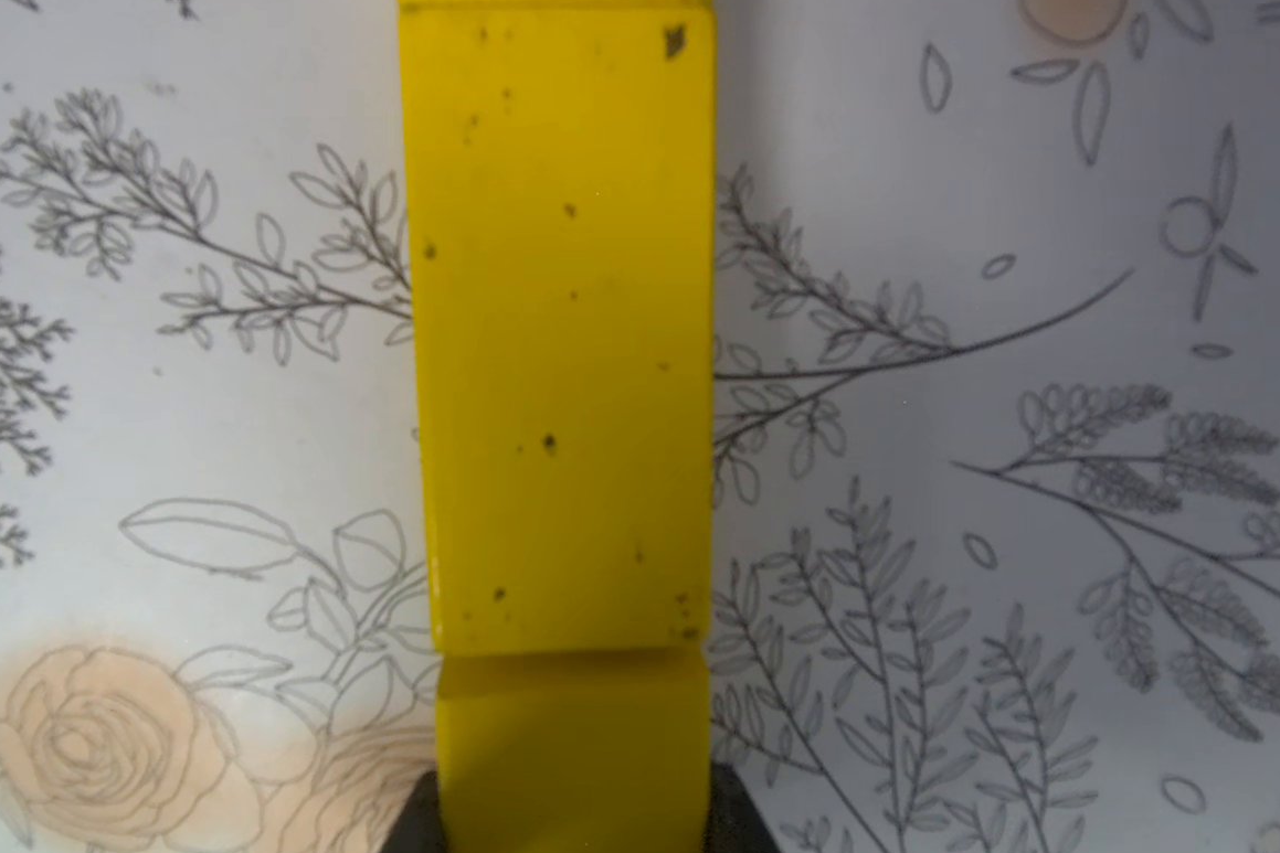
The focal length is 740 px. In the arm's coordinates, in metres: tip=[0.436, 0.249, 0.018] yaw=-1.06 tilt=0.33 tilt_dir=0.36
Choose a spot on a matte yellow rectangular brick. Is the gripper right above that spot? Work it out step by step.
Matte yellow rectangular brick: at (572, 729)
Going straight down, the gripper lands at: (573, 811)
Offset right in the image ≈ -0.001 m
Offset up in the image ≈ 0.019 m
Image right, in the arm's axes = (cos(yaw), sin(yaw)) = (cos(-1.06), sin(-1.06)) = (0.489, -0.872)
Image up, in the arm's axes = (-sin(yaw), cos(yaw)) = (0.872, 0.489)
Move = offset right × image right + offset up × image up = -0.001 × (0.489, -0.872) + 0.019 × (0.872, 0.489) = (0.016, 0.010) m
Target = tip + move = (0.436, 0.249) + (0.016, 0.010) = (0.452, 0.259) m
Distance to move = √(0.016² + 0.010²) = 0.019 m
Lined up (within 0.02 m)? 0.019 < 0.02, so yes
